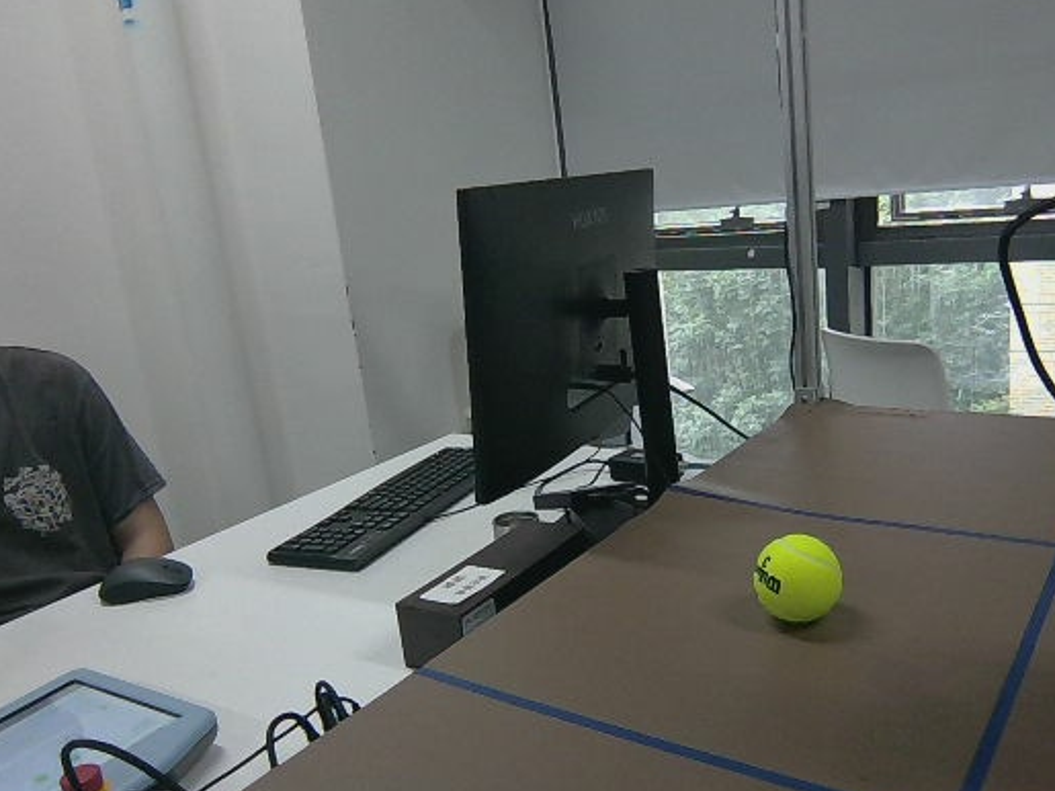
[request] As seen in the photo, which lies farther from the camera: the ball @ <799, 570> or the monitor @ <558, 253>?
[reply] monitor
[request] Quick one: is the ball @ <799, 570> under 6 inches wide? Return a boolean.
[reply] true
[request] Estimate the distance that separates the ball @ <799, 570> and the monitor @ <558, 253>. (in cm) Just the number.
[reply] 49.9
